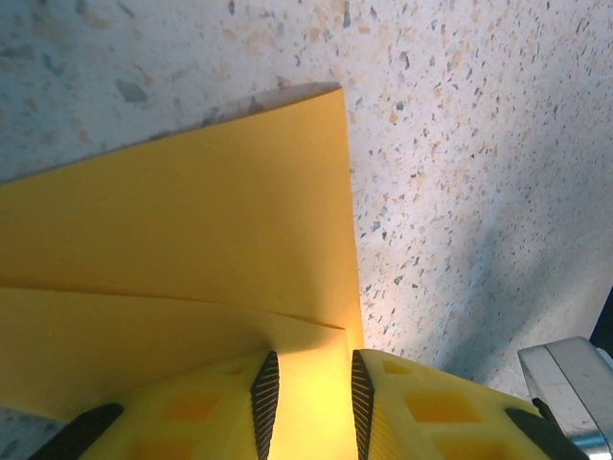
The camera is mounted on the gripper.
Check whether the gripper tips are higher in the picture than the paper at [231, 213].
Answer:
No.
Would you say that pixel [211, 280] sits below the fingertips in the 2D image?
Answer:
No.
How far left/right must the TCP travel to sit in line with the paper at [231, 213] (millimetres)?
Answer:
Left: 15 mm.
